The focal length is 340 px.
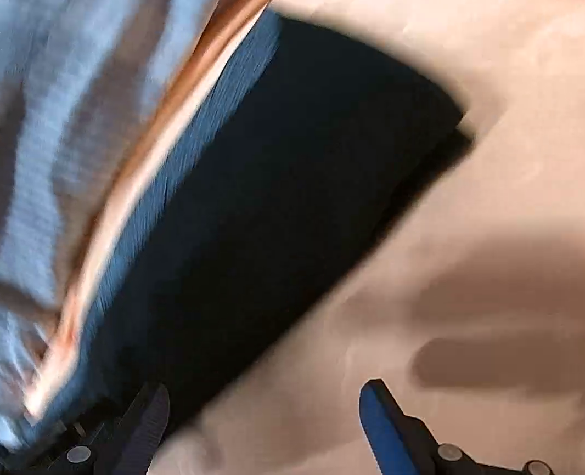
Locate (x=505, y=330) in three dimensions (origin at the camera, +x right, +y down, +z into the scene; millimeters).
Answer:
(85, 32, 111)

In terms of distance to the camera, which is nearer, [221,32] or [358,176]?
[358,176]

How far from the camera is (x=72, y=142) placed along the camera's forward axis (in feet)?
0.72

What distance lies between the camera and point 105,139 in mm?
236

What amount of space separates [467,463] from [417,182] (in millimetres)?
115

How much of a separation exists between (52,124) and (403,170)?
247 millimetres

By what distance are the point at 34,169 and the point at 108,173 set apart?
6.9cm

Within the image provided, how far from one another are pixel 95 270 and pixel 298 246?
0.858ft

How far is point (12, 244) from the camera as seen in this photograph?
0.26 metres

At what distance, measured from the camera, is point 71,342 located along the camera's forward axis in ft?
1.23

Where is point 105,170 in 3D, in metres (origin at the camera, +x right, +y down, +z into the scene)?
(-0.158, -0.063, 0.257)

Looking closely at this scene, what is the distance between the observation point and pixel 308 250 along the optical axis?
0.538 ft

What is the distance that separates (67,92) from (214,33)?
0.12 meters

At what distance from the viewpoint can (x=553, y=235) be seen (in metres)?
0.10

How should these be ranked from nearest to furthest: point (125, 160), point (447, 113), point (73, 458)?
point (73, 458) < point (447, 113) < point (125, 160)

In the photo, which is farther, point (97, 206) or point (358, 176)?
point (97, 206)

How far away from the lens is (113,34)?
0.597 ft

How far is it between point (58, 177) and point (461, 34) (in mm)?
301

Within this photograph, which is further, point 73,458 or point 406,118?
point 406,118

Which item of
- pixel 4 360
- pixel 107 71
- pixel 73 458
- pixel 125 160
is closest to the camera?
pixel 73 458

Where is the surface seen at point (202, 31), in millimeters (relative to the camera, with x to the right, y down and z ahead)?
(-61, -155, 211)

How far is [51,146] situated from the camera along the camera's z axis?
0.21 meters

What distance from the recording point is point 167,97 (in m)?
0.24
